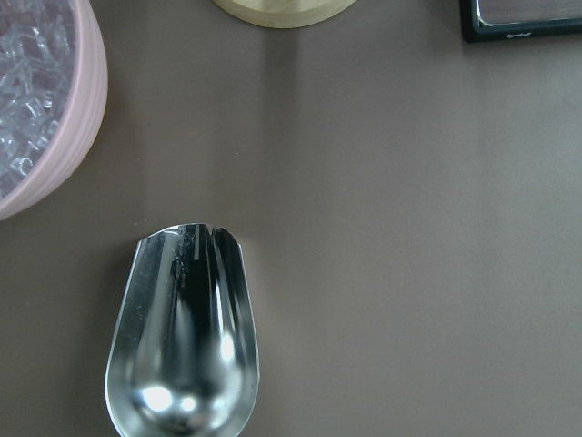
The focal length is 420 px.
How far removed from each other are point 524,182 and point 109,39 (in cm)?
31.3

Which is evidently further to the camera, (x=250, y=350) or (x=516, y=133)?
(x=516, y=133)

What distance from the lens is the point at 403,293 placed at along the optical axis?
297mm

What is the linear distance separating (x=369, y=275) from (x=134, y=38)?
240 millimetres

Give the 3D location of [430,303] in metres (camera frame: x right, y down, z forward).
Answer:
(0.098, 0.061, 0.297)

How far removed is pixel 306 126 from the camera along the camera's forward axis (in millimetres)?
300

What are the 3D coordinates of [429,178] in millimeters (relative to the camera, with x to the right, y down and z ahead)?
(97, -27, 296)

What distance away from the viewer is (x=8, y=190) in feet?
0.78

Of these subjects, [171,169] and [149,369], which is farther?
[171,169]

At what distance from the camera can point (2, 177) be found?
0.24 metres

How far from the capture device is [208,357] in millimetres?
280

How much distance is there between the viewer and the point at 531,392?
0.29 metres

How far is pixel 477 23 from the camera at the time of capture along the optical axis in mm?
283

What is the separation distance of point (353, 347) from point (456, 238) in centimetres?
10.5

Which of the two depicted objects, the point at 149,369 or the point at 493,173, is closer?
the point at 149,369

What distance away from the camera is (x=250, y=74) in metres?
0.30

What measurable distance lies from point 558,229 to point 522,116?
83 millimetres

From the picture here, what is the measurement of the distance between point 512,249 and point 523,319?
0.05 metres

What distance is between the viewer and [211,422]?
0.899 feet

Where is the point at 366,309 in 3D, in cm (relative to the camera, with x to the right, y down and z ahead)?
(5.2, 6.6, 29.9)

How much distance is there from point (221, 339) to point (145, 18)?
0.23m
